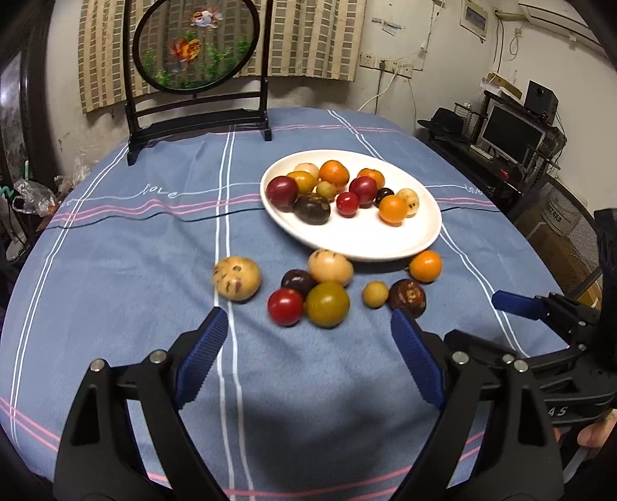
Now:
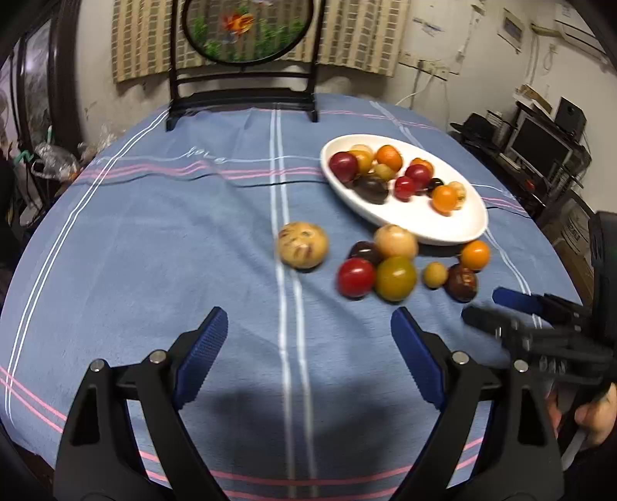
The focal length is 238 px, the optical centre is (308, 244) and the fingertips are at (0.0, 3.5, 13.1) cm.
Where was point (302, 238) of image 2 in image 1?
[232, 273]
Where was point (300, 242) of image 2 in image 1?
[230, 277]
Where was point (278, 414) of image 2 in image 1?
[218, 434]
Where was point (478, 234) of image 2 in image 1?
[428, 243]
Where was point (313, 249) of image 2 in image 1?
[242, 283]
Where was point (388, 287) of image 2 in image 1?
[317, 315]
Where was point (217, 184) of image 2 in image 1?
[166, 222]
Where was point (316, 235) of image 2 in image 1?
[245, 269]
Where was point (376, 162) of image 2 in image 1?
[320, 179]
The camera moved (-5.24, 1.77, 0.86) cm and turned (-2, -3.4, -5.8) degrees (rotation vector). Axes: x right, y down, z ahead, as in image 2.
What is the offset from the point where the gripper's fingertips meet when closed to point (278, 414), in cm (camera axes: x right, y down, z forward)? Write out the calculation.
In image 1: (218, 434)
Lens distortion: too large to triangulate
Depth by eye ≈ 12.4 cm
Right of the camera ≈ -1.9 cm
Down from the camera ≈ 11.0 cm
Offset = (right, down, depth) − fingertips = (-1.9, 11.0, 12.4) − (0.0, 3.5, 13.1) = (-1.9, 7.5, -0.7) cm
Is that point where the fingertips would close? no
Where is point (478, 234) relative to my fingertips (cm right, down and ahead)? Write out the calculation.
In image 1: (428, 243)
Lens distortion: too large to triangulate
Depth by eye ≈ 22.9 cm
Right of the camera ≈ 20.2 cm
Down from the camera ≈ -1.3 cm
Offset = (right, down, depth) − fingertips = (20.2, -1.3, 22.9) − (0.0, 3.5, 13.1) = (20.2, -4.8, 9.8) cm
Is that point where the fingertips would close? no
